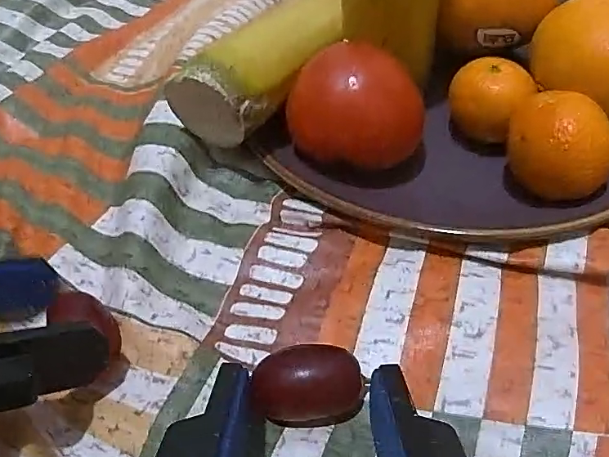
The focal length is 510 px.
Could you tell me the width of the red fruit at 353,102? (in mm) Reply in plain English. Edge to edge, the red fruit at 353,102 spans 44 mm.
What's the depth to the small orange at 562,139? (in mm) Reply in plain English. The estimated depth of the small orange at 562,139 from the camera is 137 mm.
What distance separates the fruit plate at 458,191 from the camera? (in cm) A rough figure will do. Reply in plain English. Measured from the camera, the fruit plate at 458,191 is 16 cm away.
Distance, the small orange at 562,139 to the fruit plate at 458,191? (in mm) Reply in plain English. The 3D distance between the small orange at 562,139 and the fruit plate at 458,191 comes to 41 mm.
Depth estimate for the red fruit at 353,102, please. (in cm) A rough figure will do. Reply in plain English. Seen from the camera, the red fruit at 353,102 lies at a depth of 15 cm.
